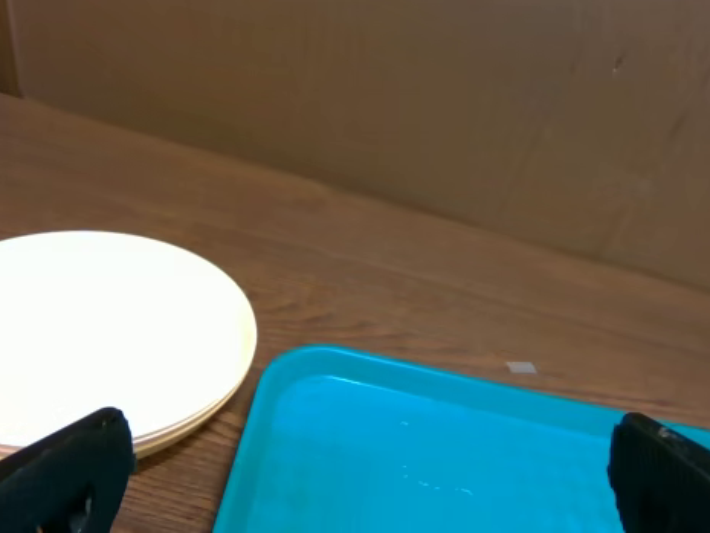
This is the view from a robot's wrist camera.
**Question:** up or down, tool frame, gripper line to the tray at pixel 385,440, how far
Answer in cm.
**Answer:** Down: 15.9 cm

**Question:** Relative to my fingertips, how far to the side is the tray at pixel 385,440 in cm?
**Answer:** Right: 0.9 cm

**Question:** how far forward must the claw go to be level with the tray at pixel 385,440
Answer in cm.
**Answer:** Roughly 15.2 cm

